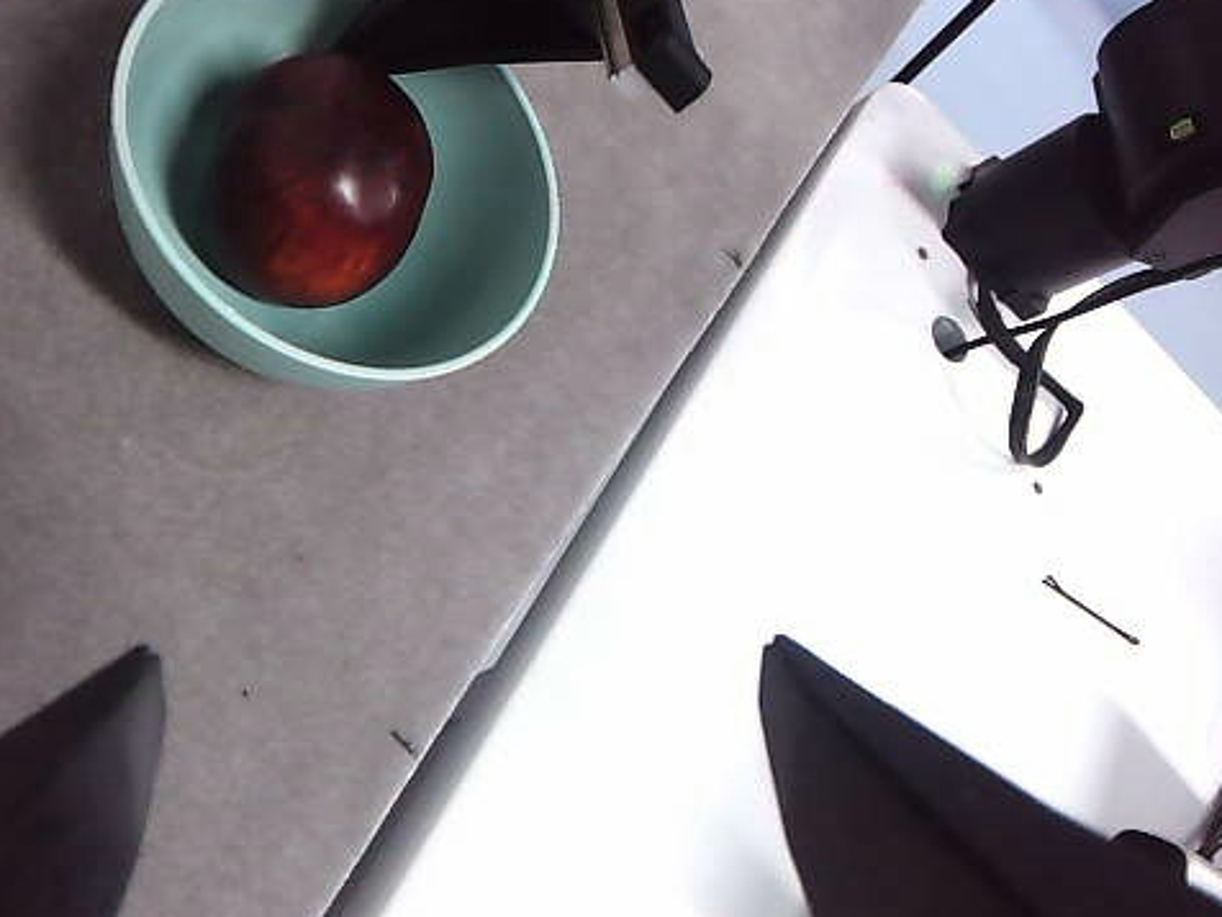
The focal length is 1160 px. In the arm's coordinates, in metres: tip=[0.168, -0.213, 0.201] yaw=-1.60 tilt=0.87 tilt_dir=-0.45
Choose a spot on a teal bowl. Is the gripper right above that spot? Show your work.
Teal bowl: pixel (250, 6)
Going straight down, the gripper lands at: (131, 807)
Error right in the image: about 0.000 m
Error up in the image: about 0.202 m
Image right, in the arm's axes = (cos(yaw), sin(yaw)) = (cos(-1.60), sin(-1.60)) = (-0.029, -1.000)
Image up, in the arm's axes = (-sin(yaw), cos(yaw)) = (1.000, -0.029)
Move = error right * image right + error up * image up = 0.000 * (-0.029, -1.000) + 0.202 * (1.000, -0.029) = (0.202, -0.006) m
New position = tip + move = (0.168, -0.213) + (0.202, -0.006) = (0.370, -0.219) m
Distance to move = sqrt(0.202^2 + (-0.006)^2) = 0.202 m
Lined up (within 0.02 m)? 0.202 >= 0.02, so no
